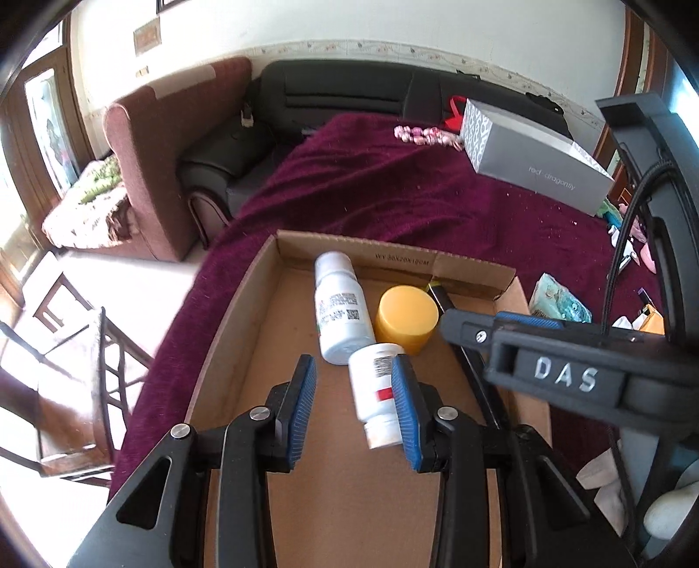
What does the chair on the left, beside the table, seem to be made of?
It seems to be made of brown wood.
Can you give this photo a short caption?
Gripper over a box of small containers
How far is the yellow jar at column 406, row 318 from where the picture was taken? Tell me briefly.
About 16.2 cm.
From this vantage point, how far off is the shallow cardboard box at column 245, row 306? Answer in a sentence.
The shallow cardboard box at column 245, row 306 sits about 16.6 cm away.
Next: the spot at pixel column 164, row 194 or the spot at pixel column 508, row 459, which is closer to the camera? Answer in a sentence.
The spot at pixel column 508, row 459 is closest.
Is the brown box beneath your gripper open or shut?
Open at the top
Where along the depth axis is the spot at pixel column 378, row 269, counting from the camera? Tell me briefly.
21.0 cm.
